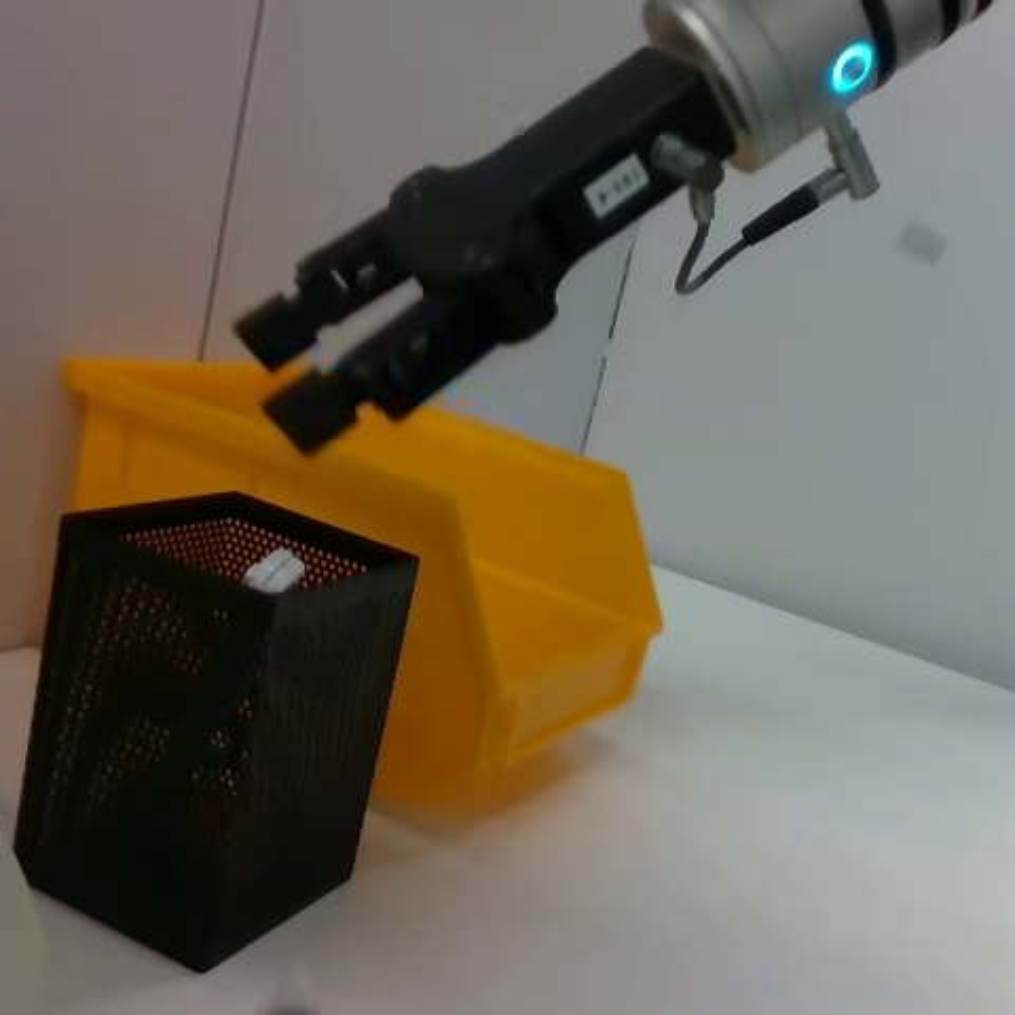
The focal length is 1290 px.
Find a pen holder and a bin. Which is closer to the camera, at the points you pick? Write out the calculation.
Pen holder: pixel (210, 709), depth ≈ 34.2 cm
Bin: pixel (536, 612), depth ≈ 57.0 cm
Depths: 34.2 < 57.0
Closer to the camera: pen holder
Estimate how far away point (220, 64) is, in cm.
53.2
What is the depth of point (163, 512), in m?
0.387
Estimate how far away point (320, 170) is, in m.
0.606
